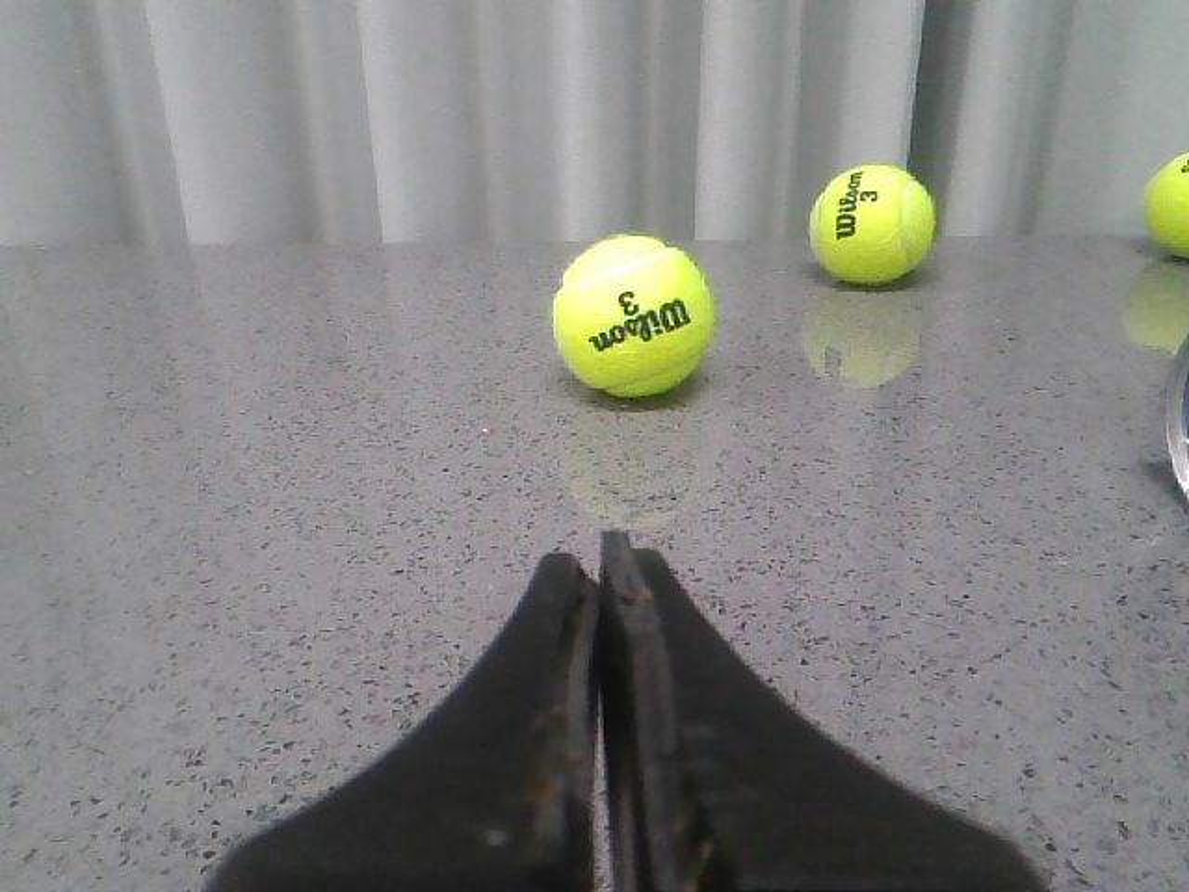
Q1. How much jaw opening does the ball @ (634, 301) require (cm)?
A1. 6.4 cm.

